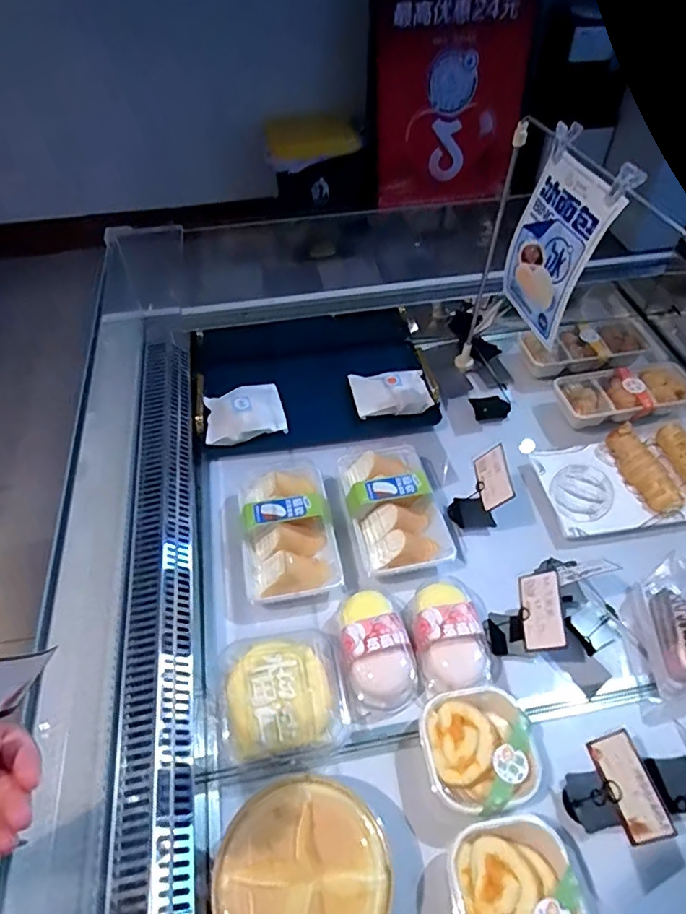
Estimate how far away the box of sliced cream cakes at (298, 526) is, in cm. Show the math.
Edge pixels: (277, 467), (301, 598)
Real span ~ 18.5 cm
Apparent span = sqrt((301 - 277)**2 + (598 - 467)**2) = 133 px
Focal length ~ 560 px
Depth = focal length * real span / apparent span = 560 * 18.5 / 133 = 77.9 cm
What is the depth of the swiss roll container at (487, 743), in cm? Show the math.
Edge pixels: (480, 687), (480, 815)
Real span ~ 13.7 cm
Apparent span = 815 - 687 = 128 px
Depth = focal length * real span / apparent span = 560 * 13.7 / 128 = 59.9 cm
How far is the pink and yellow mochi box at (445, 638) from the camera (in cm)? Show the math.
Edge pixels: (437, 581), (463, 689)
Real span ~ 13.8 cm
Apparent span = sqrt((463 - 437)**2 + (689 - 581)**2) = 111 px
Depth = focal length * real span / apparent span = 560 * 13.8 / 111 = 69.6 cm
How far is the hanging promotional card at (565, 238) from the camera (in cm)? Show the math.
Edge pixels: (596, 174), (520, 317)
Real span ~ 20.4 cm
Apparent span = sqrt((596 - 520)**2 + (317 - 174)**2) = 162 px
Depth = focal length * real span / apparent span = 560 * 20.4 / 162 = 70.5 cm
